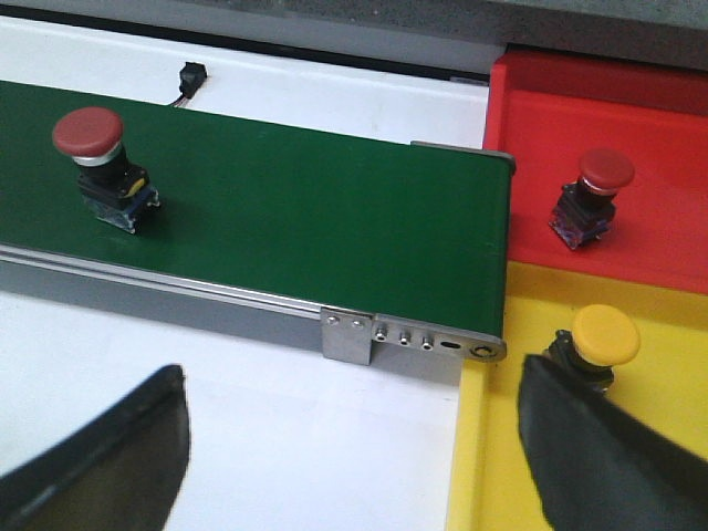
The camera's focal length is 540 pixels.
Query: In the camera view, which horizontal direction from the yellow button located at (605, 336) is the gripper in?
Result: Left.
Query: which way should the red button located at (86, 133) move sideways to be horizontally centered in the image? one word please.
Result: Right.
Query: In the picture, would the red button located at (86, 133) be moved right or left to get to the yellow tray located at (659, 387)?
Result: Right.
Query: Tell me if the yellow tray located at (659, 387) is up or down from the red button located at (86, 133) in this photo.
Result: Down.
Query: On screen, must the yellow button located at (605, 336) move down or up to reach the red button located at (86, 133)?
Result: Up.
